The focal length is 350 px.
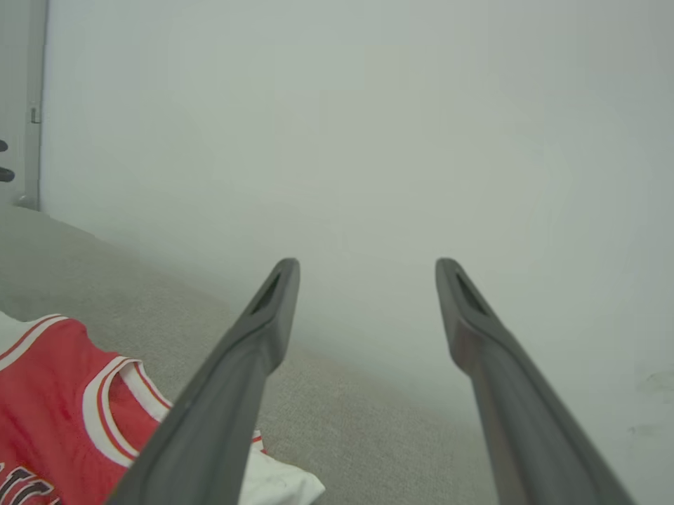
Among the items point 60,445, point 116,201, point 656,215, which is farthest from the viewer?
point 116,201

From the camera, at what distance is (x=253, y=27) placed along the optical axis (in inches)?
23.89

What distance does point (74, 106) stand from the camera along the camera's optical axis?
81.7cm

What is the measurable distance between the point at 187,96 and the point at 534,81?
2.048ft

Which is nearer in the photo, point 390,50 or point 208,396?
point 208,396

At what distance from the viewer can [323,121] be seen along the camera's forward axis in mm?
591

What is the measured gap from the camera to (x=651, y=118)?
0.414 m

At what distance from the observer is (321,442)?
32.6 cm

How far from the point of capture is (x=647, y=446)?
0.488m

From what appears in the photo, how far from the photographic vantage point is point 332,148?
1.949 feet

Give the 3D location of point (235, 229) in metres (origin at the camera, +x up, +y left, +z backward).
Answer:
(0.046, 0.204, -0.705)

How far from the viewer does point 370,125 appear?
0.562 meters

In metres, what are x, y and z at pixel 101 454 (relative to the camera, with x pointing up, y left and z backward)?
(-0.150, 0.174, -0.257)

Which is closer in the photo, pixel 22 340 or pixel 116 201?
pixel 22 340

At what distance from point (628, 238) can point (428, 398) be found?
0.413 meters

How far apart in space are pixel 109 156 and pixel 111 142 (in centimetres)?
3.2

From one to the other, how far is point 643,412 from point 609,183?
36.2 cm

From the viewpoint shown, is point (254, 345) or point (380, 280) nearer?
point (254, 345)

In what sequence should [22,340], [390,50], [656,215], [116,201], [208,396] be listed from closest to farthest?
[208,396] < [22,340] < [656,215] < [390,50] < [116,201]

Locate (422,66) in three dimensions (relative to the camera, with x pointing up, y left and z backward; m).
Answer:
(0.288, -0.132, -0.515)

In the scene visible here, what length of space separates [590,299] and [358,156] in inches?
16.89

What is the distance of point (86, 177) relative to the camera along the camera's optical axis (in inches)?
33.43

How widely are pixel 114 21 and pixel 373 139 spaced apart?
24.63 inches
